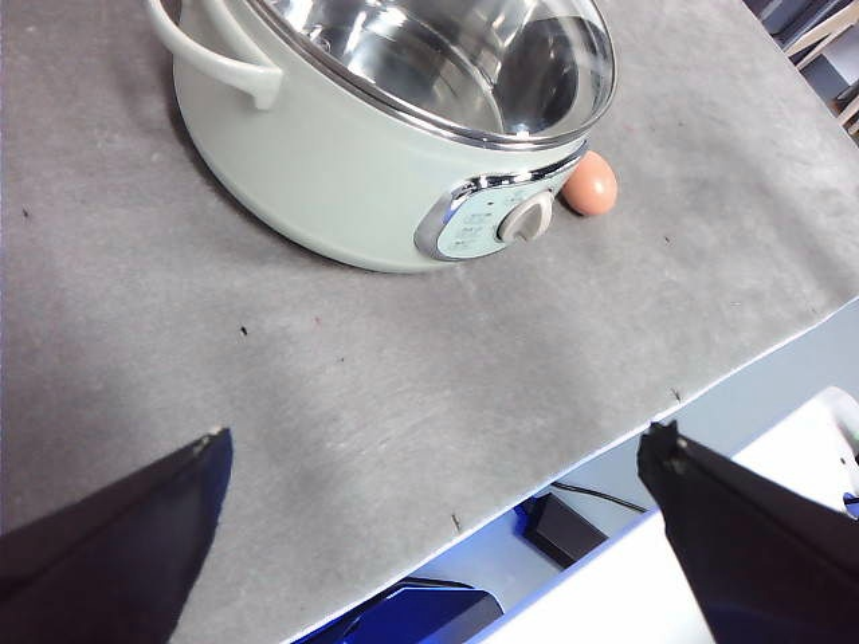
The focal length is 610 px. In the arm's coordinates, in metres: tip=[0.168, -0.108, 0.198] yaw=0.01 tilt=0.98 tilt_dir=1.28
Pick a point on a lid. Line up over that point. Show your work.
Lid: at (485, 73)
Where the gripper would land: (271, 584)
Gap right in the image ≈ 0.098 m
Gap up in the image ≈ 0.354 m
Image right, in the arm's axes = (cos(yaw), sin(yaw)) = (cos(0.01), sin(0.01)) = (1.000, 0.010)
Image up, in the arm's axes = (-sin(yaw), cos(yaw)) = (-0.010, 1.000)
Move = gap right · image right + gap up · image up = 0.098 · (1.000, 0.010) + 0.354 · (-0.010, 1.000) = (0.094, 0.355) m
New position = tip + move = (0.168, -0.108) + (0.094, 0.355) = (0.262, 0.247) m
Distance to move = √(0.094² + 0.355²) = 0.367 m
Lined up before the move (within 0.02 m)? 0.367 ≥ 0.02, so no
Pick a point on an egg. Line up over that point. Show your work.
Egg: at (588, 191)
Where the gripper would land: (271, 584)
Gap right in the image ≈ 0.209 m
Gap up in the image ≈ 0.308 m
Image right, in the arm's axes = (cos(yaw), sin(yaw)) = (cos(0.01), sin(0.01)) = (1.000, 0.010)
Image up, in the arm's axes = (-sin(yaw), cos(yaw)) = (-0.010, 1.000)
Move = gap right · image right + gap up · image up = 0.209 · (1.000, 0.010) + 0.308 · (-0.010, 1.000) = (0.206, 0.310) m
New position = tip + move = (0.168, -0.108) + (0.206, 0.310) = (0.374, 0.202) m
Distance to move = √(0.206² + 0.310²) = 0.372 m
Lined up before the move (within 0.02 m)? 0.372 ≥ 0.02, so no
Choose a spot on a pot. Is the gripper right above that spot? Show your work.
Pot: at (404, 134)
Where the gripper would land: (271, 584)
Gap right in the image ≈ 0.012 m
Gap up in the image ≈ 0.172 m
Image right, in the arm's axes = (cos(yaw), sin(yaw)) = (cos(0.01), sin(0.01)) = (1.000, 0.010)
Image up, in the arm's axes = (-sin(yaw), cos(yaw)) = (-0.010, 1.000)
Move = gap right · image right + gap up · image up = 0.012 · (1.000, 0.010) + 0.172 · (-0.010, 1.000) = (0.010, 0.172) m
New position = tip + move = (0.168, -0.108) + (0.010, 0.172) = (0.178, 0.064) m
Distance to move = √(0.010² + 0.172²) = 0.172 m
Lined up (within 0.02 m)? 0.172 ≥ 0.02, so no
